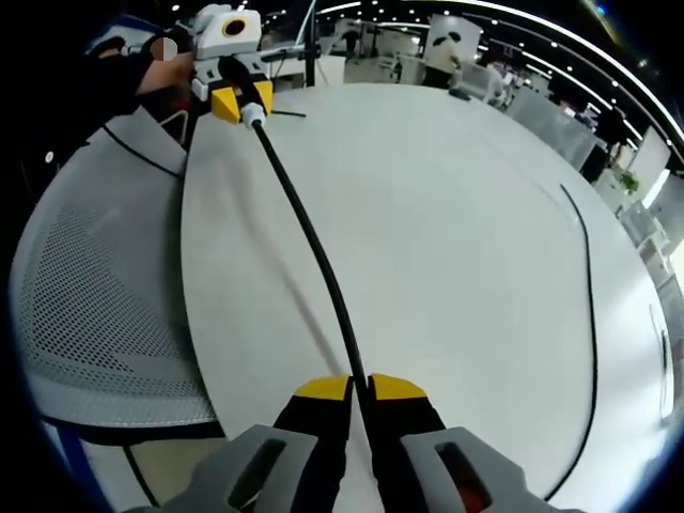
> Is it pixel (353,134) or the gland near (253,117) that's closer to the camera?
the gland near (253,117)
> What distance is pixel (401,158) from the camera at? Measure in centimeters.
29.4 centimeters
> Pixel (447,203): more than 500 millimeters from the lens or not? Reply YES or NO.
NO
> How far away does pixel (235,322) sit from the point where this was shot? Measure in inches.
6.0 inches
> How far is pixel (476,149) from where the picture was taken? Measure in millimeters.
360 millimeters
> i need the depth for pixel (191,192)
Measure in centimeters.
23.4 centimeters
